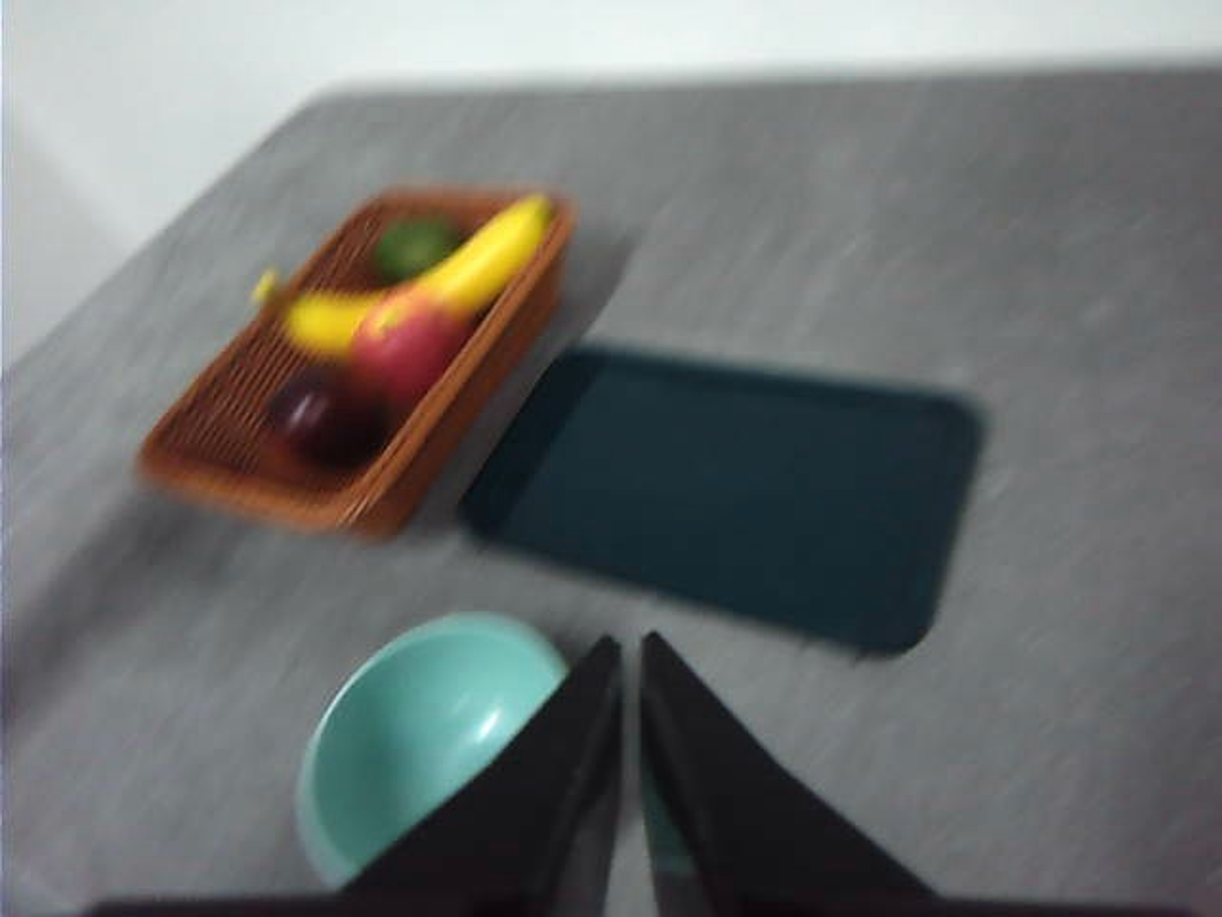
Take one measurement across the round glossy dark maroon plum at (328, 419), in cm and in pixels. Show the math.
Physical size ≈ 5.8 cm
Endpoints: (303, 457), (355, 379)
Size in the image = √((355 - 303)² + (457 - 379)²) = 94 px
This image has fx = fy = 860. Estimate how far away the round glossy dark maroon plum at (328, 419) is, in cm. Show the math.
Depth = focal length · physical size / size in the image = 860 · 5.8 / 94 = 53.1 cm
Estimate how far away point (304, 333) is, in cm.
59.5
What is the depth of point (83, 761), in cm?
47.5
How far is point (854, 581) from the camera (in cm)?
41.3
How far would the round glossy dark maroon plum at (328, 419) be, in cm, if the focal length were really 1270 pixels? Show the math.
Depth = focal length · physical size / size in the image = 1270 · 5.8 / 94 = 78.4 cm
